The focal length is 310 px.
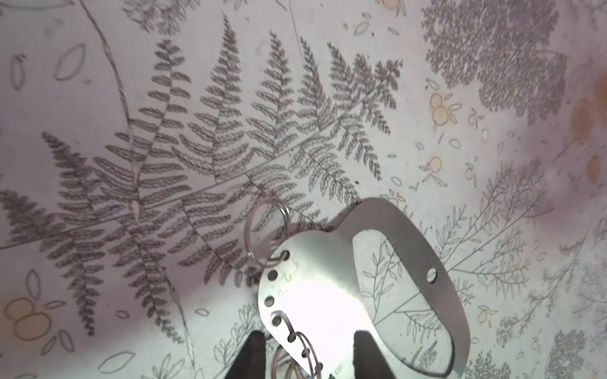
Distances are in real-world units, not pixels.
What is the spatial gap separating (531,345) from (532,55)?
0.595 feet

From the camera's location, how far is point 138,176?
0.106 metres

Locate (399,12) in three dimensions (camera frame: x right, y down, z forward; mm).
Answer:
(46, -79, 142)

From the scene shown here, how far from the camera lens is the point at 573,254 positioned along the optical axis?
0.744 ft

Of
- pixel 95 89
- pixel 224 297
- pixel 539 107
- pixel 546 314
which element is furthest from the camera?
pixel 546 314

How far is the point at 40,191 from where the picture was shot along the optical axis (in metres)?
0.096

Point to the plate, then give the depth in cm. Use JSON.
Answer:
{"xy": [314, 301], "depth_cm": 13.4}

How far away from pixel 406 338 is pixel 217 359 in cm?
9.7

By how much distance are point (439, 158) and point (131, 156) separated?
14.2 cm

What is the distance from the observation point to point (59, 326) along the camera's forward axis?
102 millimetres

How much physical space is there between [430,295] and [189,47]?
0.524ft

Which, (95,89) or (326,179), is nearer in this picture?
(95,89)

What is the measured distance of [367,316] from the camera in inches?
5.84

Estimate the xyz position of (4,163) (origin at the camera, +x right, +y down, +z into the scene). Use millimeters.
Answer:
(-87, -7, 92)

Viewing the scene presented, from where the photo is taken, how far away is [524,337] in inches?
8.26

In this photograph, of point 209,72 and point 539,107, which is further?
point 539,107

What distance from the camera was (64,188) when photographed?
0.321 ft

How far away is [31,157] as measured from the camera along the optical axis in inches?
3.70
